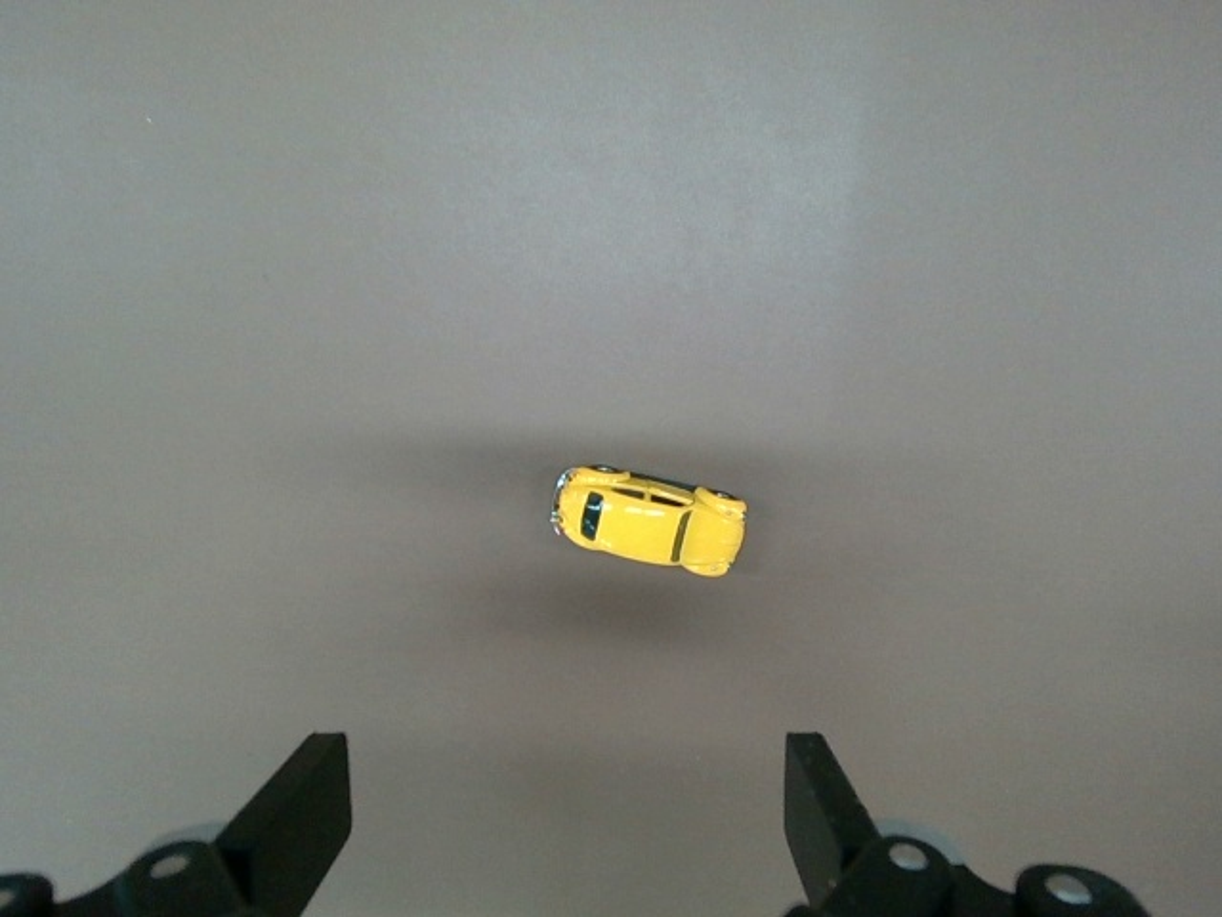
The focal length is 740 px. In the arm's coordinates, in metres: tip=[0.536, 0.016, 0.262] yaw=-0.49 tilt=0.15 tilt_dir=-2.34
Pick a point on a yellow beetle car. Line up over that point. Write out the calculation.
Yellow beetle car: pixel (648, 520)
Going straight down, the gripper lands at: (617, 467)
Gap right in the picture ≈ 0.018 m
Gap up in the picture ≈ -0.022 m
Picture right, in the arm's axes = (cos(yaw), sin(yaw)) = (cos(-0.49), sin(-0.49)) = (0.882, -0.471)
Picture up, in the arm's axes = (-sin(yaw), cos(yaw)) = (0.471, 0.882)
Move = gap right × picture right + gap up × picture up = 0.018 × (0.882, -0.471) + (-0.022) × (0.471, 0.882) = (0.006, -0.028) m
Target = tip + move = (0.536, 0.016) + (0.006, -0.028) = (0.542, -0.012) m
Distance to move = √(0.006² + (-0.028)²) = 0.029 m
Already lined up (within 0.02 m)? 0.029 ≥ 0.02, so no
